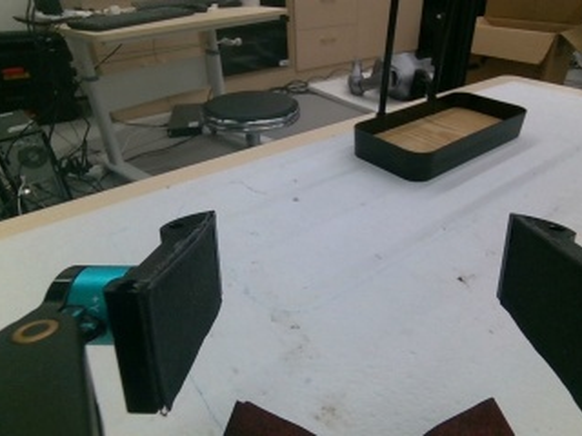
Estimate the distance from the camera to point (297, 409).
Roughly 187 millimeters.

In terms of depth, which comes first from the camera: point (179, 137) or point (59, 222)?
I'd say point (59, 222).

Range to point (362, 253)?
Maybe 282 millimeters.

How far away from the viewer does point (408, 257) sit?
275 millimeters, roughly.

If you measured straight from point (566, 39) to point (59, 222) with a ruler, what would you get?
2083 millimeters

How far does the camera sit from point (566, 39)?
It's roughly 1646 millimeters from the lens.

